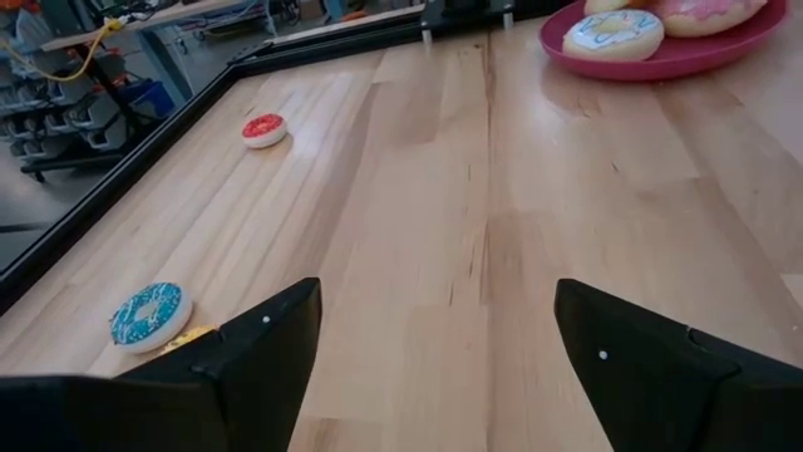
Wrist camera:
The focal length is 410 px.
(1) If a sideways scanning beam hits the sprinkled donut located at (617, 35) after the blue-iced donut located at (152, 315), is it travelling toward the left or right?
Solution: right
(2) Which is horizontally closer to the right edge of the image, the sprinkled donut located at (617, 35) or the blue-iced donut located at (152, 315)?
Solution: the sprinkled donut
